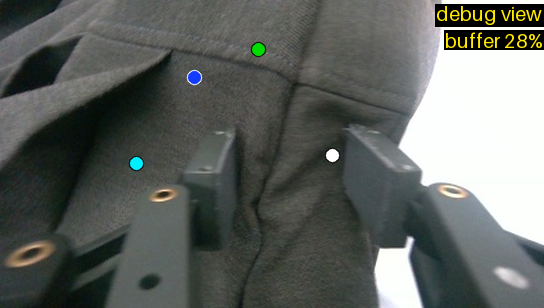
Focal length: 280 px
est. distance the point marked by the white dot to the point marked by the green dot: 5.6 centimeters.
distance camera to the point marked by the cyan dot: 14.3 centimeters.
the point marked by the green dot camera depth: 12.1 centimeters.
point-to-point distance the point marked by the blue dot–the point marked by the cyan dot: 5.3 centimeters.
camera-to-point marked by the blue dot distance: 13.4 centimeters.
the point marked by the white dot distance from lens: 12.1 centimeters.
